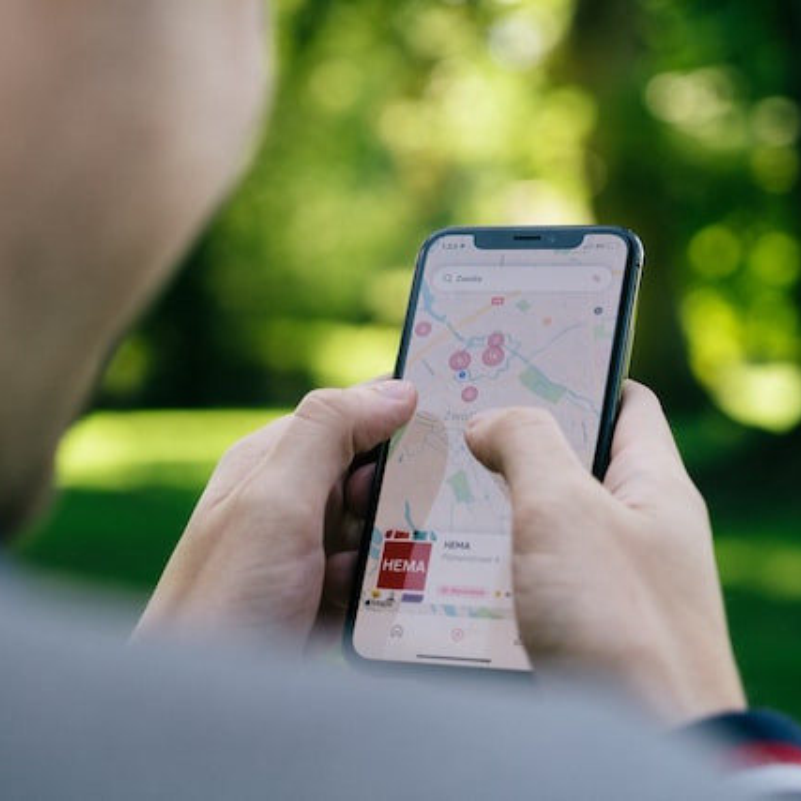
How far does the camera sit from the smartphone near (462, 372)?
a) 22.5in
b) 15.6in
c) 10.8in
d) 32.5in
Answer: d
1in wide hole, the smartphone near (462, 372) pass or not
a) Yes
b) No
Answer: b
